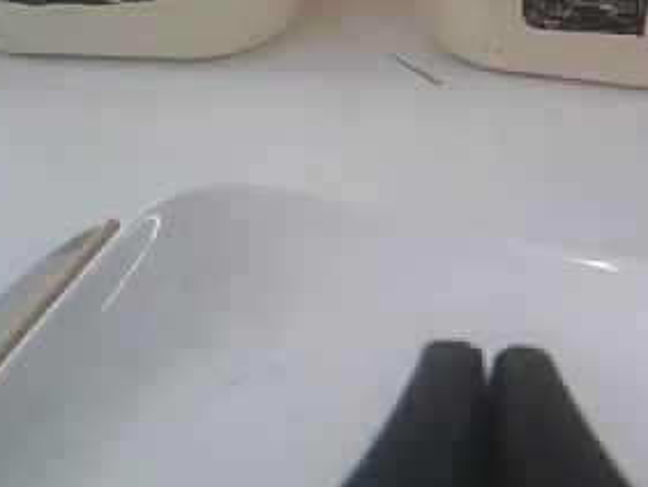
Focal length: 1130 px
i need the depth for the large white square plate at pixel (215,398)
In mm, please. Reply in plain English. The estimated depth of the large white square plate at pixel (215,398) from the camera is 387 mm.
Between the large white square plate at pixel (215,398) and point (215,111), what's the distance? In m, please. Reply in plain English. The actual distance between the large white square plate at pixel (215,398) and point (215,111) is close to 0.176 m.
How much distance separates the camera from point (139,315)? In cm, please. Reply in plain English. Seen from the camera, point (139,315) lies at a depth of 41.6 cm.
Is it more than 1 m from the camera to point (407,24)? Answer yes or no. no
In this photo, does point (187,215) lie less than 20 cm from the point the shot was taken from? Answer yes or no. no
